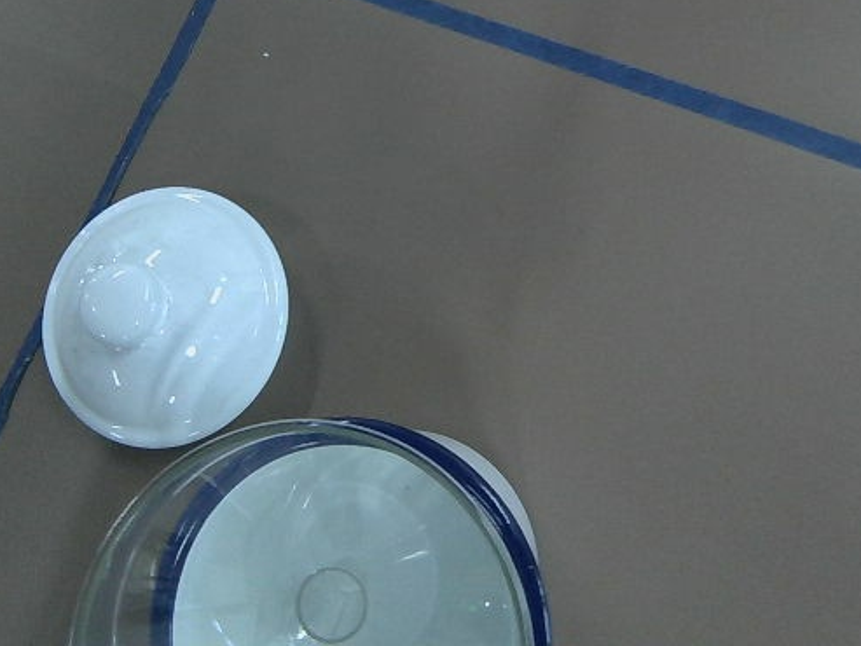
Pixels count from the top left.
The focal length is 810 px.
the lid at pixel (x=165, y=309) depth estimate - 311 mm
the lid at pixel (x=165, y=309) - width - 99 mm
